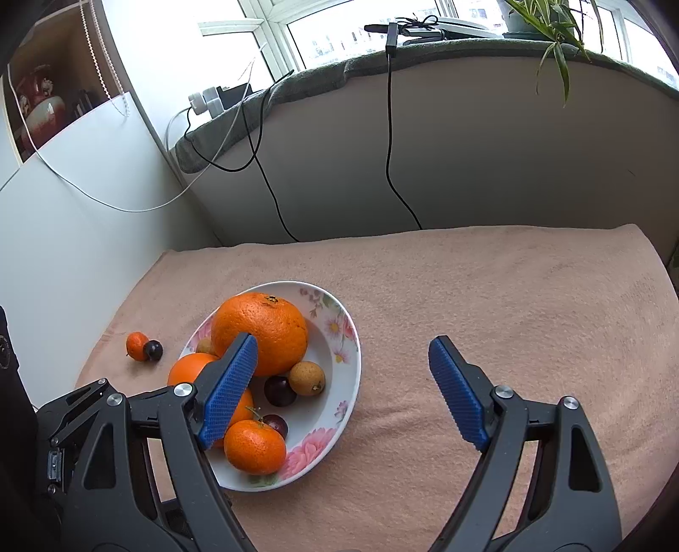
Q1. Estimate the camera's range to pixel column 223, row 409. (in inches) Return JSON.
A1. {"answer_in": 3}

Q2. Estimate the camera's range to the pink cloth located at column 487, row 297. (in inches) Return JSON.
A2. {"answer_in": 7}

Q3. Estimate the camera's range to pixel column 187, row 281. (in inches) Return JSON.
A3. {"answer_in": 14}

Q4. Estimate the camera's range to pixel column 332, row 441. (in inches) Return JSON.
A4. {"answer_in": 5}

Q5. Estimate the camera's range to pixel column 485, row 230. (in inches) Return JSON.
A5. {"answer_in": 9}

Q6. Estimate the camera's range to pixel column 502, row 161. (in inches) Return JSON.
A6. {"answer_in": 11}

